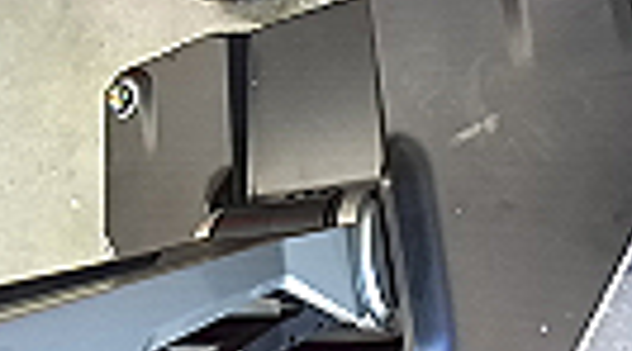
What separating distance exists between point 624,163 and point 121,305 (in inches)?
14.88

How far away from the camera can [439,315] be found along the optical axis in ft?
1.230

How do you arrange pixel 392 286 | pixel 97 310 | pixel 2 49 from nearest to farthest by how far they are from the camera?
pixel 97 310, pixel 392 286, pixel 2 49

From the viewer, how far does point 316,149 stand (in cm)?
51.2

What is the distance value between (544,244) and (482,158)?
0.294ft

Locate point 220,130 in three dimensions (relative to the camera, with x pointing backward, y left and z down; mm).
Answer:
(-536, 118, -56)

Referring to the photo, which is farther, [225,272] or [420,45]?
[420,45]

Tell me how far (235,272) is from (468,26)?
0.330 meters

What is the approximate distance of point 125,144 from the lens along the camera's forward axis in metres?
0.605

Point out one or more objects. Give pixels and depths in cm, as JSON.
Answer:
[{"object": "bluish bar", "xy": [64, 320], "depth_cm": 15.2}]

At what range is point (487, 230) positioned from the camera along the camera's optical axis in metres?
0.380

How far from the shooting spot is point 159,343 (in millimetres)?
183

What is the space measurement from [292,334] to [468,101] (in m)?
0.266

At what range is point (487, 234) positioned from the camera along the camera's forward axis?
380mm

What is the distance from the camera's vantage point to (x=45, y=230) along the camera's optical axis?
1.098 m

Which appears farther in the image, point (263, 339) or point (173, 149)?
point (173, 149)

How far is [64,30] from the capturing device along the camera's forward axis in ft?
3.533

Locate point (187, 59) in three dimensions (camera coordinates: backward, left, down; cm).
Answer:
(-57.7, 17.2, -15.7)
